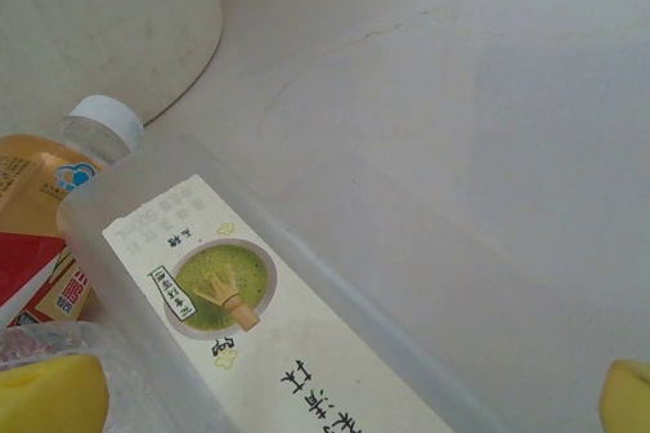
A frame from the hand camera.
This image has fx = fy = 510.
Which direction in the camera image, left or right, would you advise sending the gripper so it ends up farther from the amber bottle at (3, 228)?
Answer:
Right.
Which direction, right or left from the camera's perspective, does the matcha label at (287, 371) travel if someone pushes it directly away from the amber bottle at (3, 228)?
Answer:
Right.
